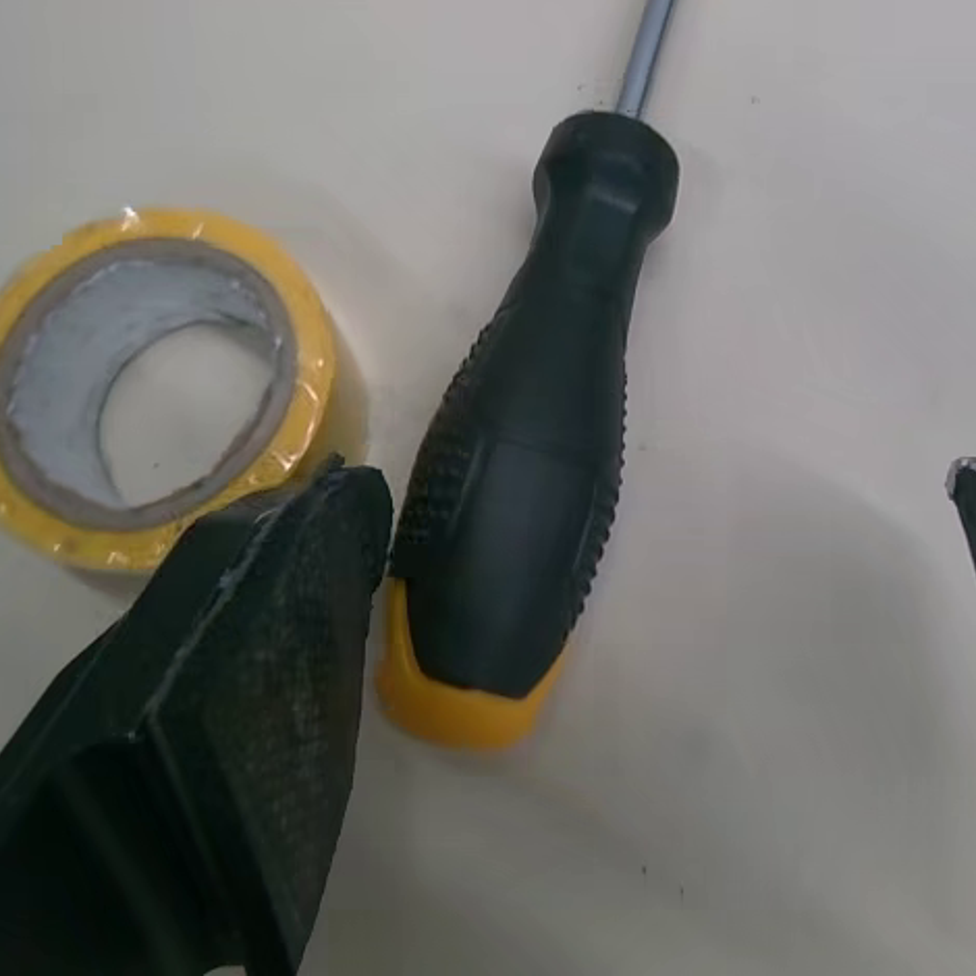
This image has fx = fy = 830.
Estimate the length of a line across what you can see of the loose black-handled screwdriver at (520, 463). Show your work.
Real size ~ 9.2 cm
Edges: (451, 741), (608, 113)
Size in pixels = sqrt((608 - 451)**2 + (741 - 113)**2) = 647 px
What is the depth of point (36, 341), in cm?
10.9
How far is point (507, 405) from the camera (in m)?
0.10
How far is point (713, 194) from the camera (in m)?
0.14
